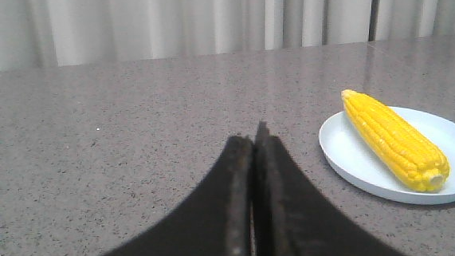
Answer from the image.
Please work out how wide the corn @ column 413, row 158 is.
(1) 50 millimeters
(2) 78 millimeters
1
